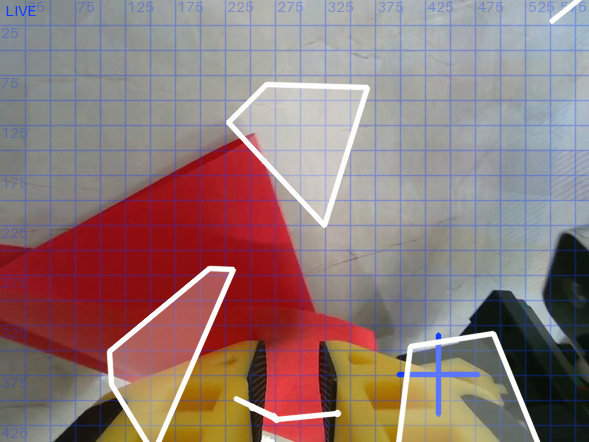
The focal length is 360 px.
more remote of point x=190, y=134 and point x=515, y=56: point x=515, y=56
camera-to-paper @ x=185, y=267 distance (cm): 9.0
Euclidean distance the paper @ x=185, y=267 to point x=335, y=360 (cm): 4.2
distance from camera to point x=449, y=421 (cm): 5.6
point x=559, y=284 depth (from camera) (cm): 11.9
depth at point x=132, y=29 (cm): 8.1
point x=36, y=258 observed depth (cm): 7.4
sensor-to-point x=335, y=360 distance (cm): 7.6
